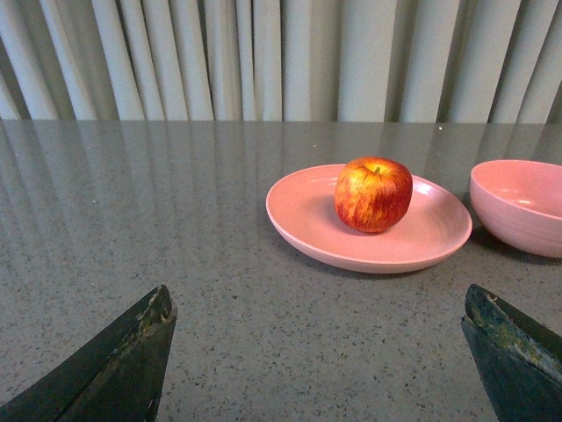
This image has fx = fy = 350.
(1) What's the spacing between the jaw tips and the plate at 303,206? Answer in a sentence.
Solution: It measures 0.274 m.
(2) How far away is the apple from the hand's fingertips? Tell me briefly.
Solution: Estimated at 0.215 m.
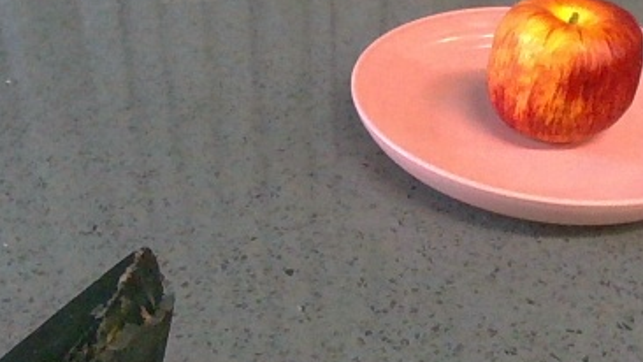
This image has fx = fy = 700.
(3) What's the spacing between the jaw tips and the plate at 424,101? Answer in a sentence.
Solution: It measures 0.268 m.
